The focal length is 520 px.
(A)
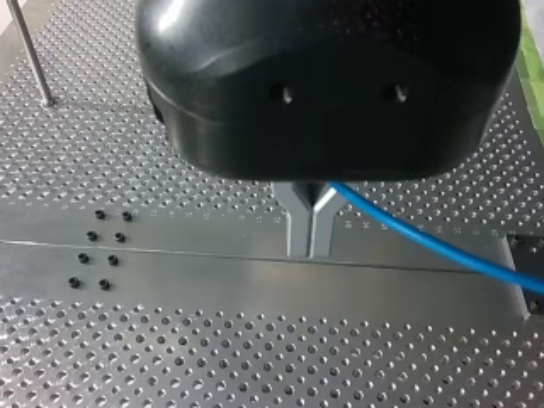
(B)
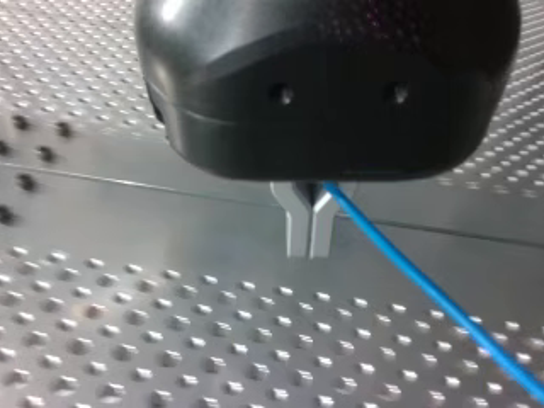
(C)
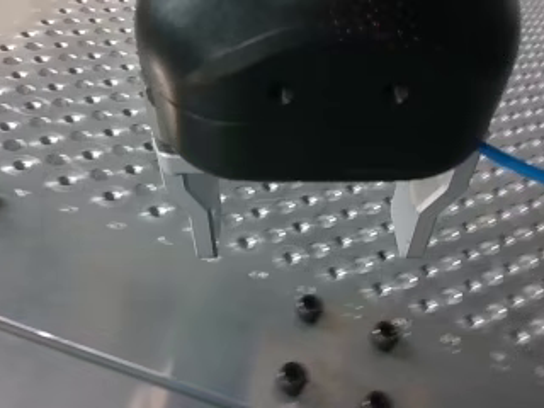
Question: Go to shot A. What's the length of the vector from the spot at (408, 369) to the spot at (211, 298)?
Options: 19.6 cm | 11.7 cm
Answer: 19.6 cm

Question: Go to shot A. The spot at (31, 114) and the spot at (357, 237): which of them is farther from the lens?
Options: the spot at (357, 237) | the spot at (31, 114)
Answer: the spot at (31, 114)

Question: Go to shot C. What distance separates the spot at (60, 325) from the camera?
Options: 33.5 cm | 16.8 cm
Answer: 16.8 cm

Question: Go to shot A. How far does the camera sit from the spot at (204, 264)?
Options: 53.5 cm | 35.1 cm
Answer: 53.5 cm

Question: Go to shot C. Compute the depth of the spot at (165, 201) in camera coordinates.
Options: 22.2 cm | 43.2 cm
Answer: 22.2 cm

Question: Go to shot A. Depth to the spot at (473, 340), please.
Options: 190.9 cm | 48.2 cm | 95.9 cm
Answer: 48.2 cm

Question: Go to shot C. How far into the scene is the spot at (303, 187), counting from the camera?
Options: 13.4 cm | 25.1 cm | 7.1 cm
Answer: 25.1 cm

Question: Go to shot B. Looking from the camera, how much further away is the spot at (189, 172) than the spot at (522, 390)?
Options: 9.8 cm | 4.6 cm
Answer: 9.8 cm

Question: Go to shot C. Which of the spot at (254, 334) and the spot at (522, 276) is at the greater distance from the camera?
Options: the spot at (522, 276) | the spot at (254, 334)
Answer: the spot at (522, 276)

